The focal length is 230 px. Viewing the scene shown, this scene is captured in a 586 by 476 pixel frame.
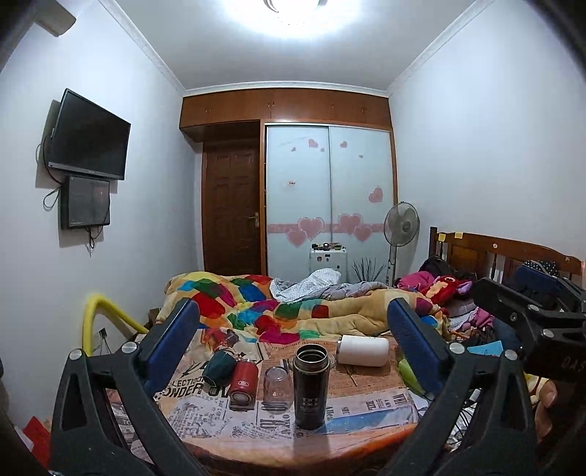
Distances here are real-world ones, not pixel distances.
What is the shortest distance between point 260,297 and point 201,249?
7.057ft

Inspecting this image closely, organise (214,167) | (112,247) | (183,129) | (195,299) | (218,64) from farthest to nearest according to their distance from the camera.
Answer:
(214,167)
(183,129)
(218,64)
(112,247)
(195,299)

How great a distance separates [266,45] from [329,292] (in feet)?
6.983

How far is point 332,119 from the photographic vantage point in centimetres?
234.6

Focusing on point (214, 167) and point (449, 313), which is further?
point (214, 167)

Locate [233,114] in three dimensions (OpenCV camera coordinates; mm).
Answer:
(-698, -1425, 2286)

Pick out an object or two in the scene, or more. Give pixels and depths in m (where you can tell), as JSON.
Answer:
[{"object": "black flask", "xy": [310, 386], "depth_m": 0.314}, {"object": "white bottle", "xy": [362, 350], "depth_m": 0.519}, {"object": "overturned glass", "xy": [278, 384]}, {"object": "newsprint-patterned cloth", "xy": [205, 409], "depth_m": 0.377}, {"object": "bed", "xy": [293, 307], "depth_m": 1.097}, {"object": "red cup", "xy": [243, 381], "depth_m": 0.431}]

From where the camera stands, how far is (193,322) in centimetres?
11.1

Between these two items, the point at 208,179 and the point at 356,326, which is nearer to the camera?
the point at 356,326

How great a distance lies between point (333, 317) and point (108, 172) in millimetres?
1624

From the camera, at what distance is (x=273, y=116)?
7.589ft

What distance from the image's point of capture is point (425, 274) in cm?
147.9

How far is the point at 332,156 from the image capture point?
2417mm

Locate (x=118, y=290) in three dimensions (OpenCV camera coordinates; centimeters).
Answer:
(-129.1, 40.4, 126.0)

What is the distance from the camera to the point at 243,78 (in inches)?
83.14

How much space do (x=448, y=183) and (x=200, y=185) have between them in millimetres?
3012

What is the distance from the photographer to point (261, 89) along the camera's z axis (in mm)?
2266

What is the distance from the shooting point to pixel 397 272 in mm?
2460
